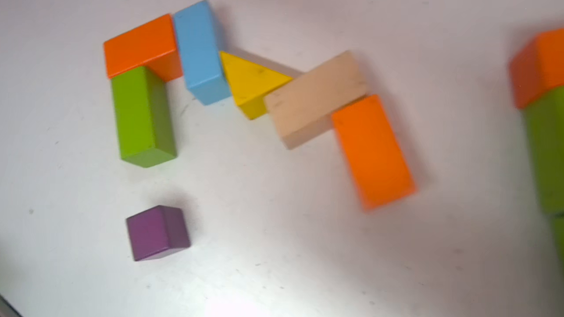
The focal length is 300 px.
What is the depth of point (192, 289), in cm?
22.3
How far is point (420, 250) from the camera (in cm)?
19.0
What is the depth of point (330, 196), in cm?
20.7
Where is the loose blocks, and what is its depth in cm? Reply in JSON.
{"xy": [317, 98], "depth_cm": 18.6}
